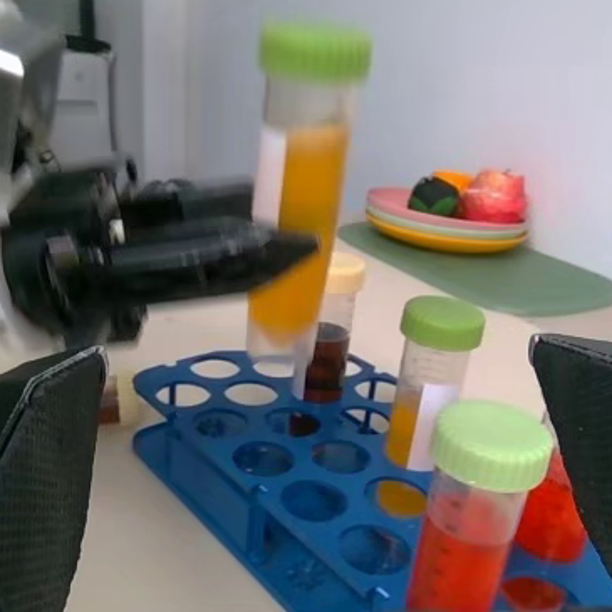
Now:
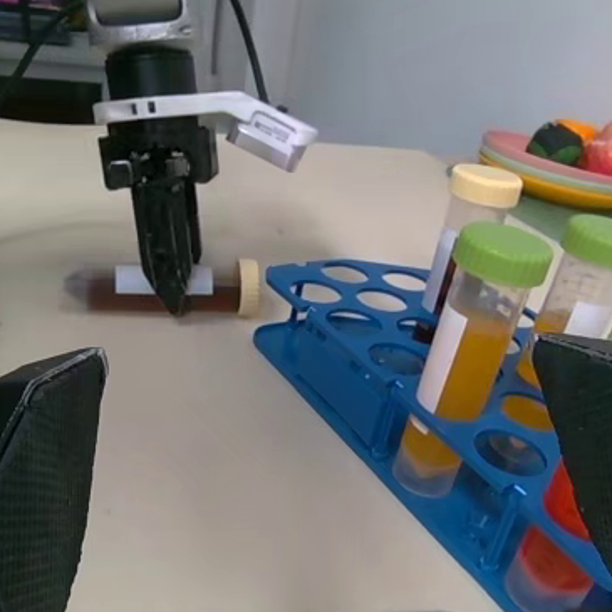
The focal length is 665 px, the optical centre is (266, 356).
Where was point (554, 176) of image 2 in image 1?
[435, 228]
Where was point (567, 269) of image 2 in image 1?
[413, 349]
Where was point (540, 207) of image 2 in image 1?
[428, 258]
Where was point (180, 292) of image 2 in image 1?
hidden
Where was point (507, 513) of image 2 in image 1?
out of view
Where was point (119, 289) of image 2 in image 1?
out of view
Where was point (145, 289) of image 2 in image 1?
hidden
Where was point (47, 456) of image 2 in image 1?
on the gripper
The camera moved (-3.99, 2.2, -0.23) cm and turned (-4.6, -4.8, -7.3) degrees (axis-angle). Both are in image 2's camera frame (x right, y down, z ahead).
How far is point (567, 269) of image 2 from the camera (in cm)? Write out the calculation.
In image 1: (413, 349)
Lens distortion: small
Without the rotation = (413, 349) rotated by (4.6, 4.8, 7.3) degrees = (476, 318)
Shift in x = 476 - 567 = -91 px
Pixels from centre = 476 - 266 = 210 px
Depth = (focal length · move right - pixels from centre · move ahead) / shift = (665 · (-3.99) - 210 · (-0.23)) / (-91) = (-2653.35 - (-48.3)) / (-91) = -2605.05 / (-91) = 28.6 cm
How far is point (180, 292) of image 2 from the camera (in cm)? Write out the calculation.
In image 1: hidden, so can't triangulate
Depth ≈ 37.2 cm
